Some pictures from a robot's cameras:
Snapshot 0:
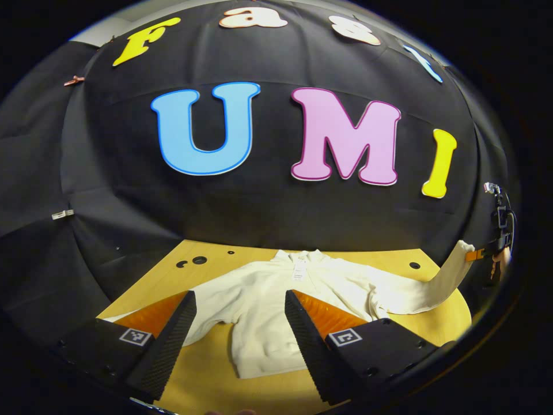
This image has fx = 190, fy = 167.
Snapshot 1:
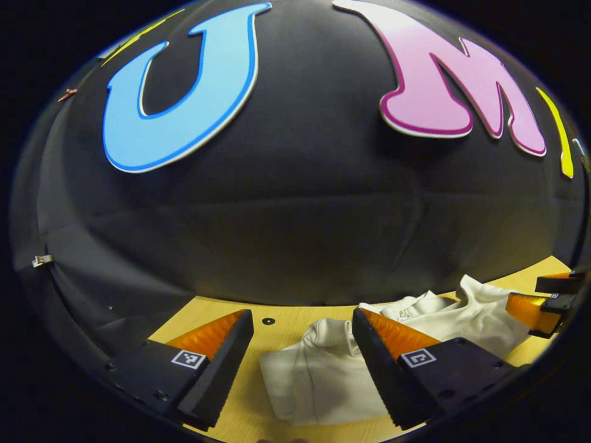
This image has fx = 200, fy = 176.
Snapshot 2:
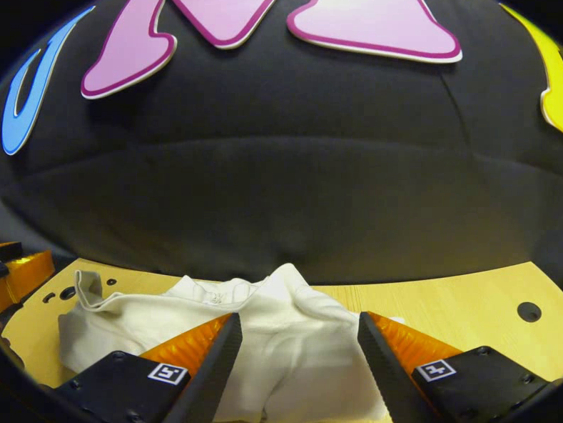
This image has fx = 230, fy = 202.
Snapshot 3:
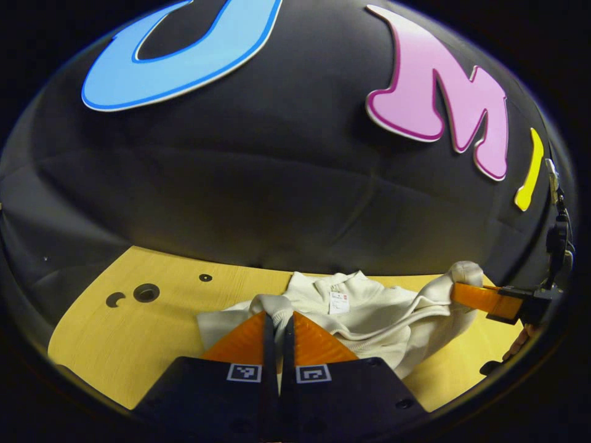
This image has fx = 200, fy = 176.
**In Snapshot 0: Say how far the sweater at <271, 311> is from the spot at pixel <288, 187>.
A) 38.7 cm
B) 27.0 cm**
A

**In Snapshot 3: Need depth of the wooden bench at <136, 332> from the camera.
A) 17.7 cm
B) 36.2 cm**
A

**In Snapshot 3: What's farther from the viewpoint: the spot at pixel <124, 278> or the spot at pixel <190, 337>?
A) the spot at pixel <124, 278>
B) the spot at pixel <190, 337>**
A

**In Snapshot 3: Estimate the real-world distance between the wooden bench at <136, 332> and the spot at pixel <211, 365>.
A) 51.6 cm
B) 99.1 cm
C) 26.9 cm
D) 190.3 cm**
C

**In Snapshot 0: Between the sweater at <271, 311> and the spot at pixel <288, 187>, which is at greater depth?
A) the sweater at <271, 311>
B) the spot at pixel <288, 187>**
B

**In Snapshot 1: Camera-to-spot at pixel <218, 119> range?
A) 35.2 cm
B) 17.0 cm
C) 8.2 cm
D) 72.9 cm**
B

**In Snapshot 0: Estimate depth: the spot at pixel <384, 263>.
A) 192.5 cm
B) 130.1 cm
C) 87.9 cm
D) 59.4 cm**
D

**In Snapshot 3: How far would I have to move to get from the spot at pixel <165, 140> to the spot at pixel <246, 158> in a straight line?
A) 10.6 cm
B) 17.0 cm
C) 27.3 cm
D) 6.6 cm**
A

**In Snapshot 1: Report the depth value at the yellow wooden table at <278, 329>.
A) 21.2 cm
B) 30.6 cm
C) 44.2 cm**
B

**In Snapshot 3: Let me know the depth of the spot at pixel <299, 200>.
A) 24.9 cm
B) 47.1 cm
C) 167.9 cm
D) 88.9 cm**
A

